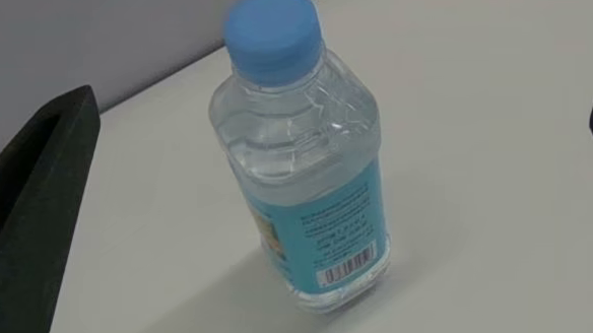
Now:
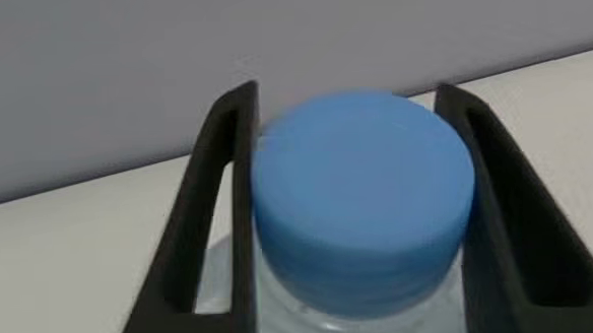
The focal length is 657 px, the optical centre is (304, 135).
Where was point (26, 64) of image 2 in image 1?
[32, 38]
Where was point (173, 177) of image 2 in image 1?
[153, 95]
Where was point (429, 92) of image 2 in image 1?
out of view
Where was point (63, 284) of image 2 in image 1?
[99, 182]
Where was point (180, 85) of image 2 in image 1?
[140, 27]
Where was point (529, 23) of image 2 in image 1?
out of view
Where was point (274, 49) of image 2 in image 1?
out of view
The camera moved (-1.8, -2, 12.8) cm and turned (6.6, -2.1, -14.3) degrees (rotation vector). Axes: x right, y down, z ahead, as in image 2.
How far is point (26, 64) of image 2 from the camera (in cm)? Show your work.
Same point in image 1: (32, 38)
Lens distortion: small
Corrected for the turn = (32, 38) rotated by (-6.6, 2.1, 14.3) degrees = (86, 55)
Shift in x = 86 - 26 = 60 px
Pixels from centre = 86 - 304 = -218 px
Depth = (focal length * move right - pixels from centre * move ahead) / shift = (657 * (-1.8) - (-218) * 12.8) / 60 = (-1182.6 - (-2790.4)) / 60 = 1607.8 / 60 = 26.8 cm
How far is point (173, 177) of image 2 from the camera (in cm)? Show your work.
Same point in image 1: (153, 95)
Lens distortion: small
Corrected for the turn = (153, 95) rotated by (-6.6, 2.1, 14.3) degrees = (183, 137)
Shift in y = 137 - 177 = -40 px
Pixels from centre = 137 - 135 = 2 px
Depth = (focal length * move down - pixels from centre * move ahead) / shift = (657 * (-2) - 2 * 12.8) / (-40) = (-1314 - 25.6) / (-40) = -1339.6 / (-40) = 33.5 cm
